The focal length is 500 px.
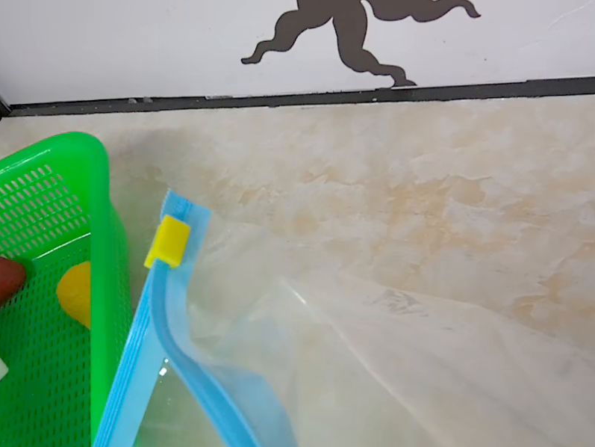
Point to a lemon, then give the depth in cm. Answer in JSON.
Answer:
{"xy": [75, 294], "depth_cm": 42.3}

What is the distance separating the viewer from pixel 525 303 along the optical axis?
1.127 ft

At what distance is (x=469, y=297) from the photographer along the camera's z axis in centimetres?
35.9

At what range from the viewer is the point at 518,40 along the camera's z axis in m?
0.472

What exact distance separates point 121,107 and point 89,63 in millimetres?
62

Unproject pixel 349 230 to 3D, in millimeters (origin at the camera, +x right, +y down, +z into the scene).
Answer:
(44, 6, 427)

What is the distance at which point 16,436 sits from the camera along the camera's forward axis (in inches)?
16.03

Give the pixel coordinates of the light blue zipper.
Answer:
[112, 423]

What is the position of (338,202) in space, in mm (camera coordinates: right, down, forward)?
(36, -17, 450)

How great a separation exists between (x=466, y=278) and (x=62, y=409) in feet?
1.115

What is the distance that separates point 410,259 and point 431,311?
0.045 metres

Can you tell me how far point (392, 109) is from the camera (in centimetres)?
49.6

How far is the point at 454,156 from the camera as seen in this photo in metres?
0.439

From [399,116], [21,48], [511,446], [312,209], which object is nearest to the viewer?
[511,446]

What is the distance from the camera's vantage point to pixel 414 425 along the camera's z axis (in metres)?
0.319

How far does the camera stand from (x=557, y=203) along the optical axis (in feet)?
1.251

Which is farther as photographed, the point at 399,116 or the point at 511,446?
the point at 399,116

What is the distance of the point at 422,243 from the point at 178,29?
37.1 centimetres

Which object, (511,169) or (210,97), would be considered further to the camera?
(210,97)
